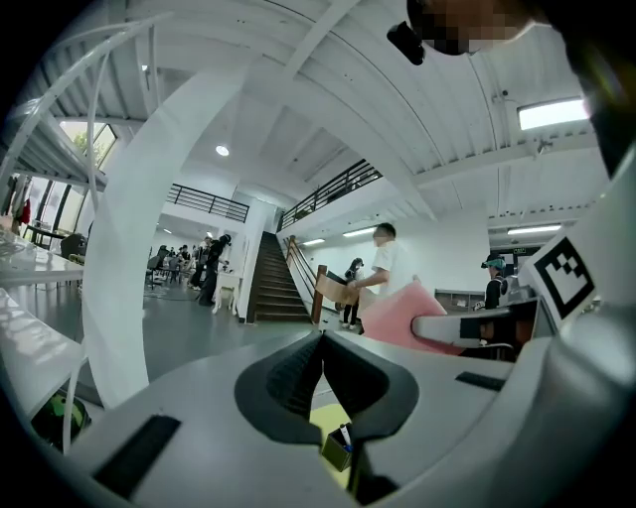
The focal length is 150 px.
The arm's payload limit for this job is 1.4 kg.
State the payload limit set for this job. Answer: The payload limit for this job is 1.4 kg.
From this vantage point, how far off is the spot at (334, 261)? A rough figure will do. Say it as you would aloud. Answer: four hundred fifty-one centimetres
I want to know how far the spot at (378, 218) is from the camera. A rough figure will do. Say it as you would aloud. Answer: three hundred thirty-seven centimetres
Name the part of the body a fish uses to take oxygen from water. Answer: A fish uses its gills to take oxygen from water.
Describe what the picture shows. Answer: A wide-angle camera looks over a gripper with dark jaws into a large indoor space with a staircase, railed upper level, white ceiling and several people, one in a white shirt carrying a brown box-like object.
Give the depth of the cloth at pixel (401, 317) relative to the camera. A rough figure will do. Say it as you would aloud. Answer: seventeen centimetres
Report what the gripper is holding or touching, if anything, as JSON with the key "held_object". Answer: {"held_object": null}
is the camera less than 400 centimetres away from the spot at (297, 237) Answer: no
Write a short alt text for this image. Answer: Fisheye view past a gripper's dark jaws into a bright, white-walled workspace with people and a staircase.
